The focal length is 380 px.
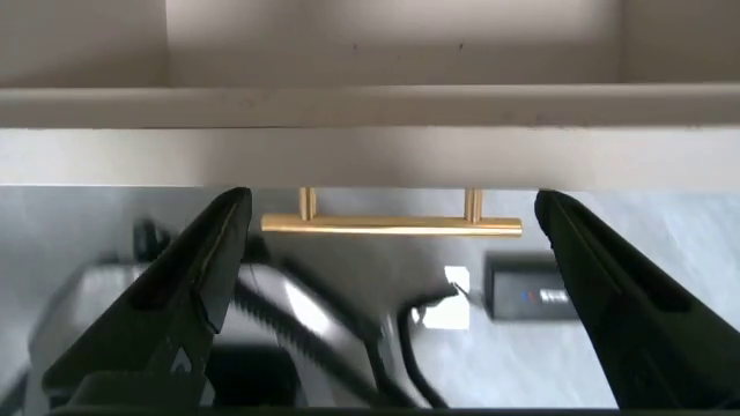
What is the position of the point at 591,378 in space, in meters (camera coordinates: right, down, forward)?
(0.450, 0.339, 0.757)

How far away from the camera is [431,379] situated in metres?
0.777

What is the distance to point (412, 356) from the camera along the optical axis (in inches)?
30.01

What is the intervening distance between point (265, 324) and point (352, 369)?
0.404 feet

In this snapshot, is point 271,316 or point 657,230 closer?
point 271,316

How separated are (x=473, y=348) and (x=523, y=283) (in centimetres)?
17.2

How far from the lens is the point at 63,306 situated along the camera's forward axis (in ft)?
1.476

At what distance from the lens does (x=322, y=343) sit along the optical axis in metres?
0.465

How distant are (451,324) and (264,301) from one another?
16.79 inches

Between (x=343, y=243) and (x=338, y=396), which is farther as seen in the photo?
(x=343, y=243)

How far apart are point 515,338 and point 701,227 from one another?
406 mm

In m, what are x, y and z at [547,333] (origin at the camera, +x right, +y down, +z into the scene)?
(0.352, 0.242, 0.740)

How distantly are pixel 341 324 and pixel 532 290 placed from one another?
401mm

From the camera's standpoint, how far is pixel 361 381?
47.7 centimetres

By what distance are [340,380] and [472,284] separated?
13.75 inches

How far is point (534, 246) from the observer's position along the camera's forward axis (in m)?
0.703

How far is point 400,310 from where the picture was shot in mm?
742

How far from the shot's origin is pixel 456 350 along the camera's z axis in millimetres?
758

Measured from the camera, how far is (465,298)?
2.395ft

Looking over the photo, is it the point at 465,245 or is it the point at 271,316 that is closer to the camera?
the point at 271,316

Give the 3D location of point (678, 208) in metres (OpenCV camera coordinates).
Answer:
(0.577, -0.005, 0.696)
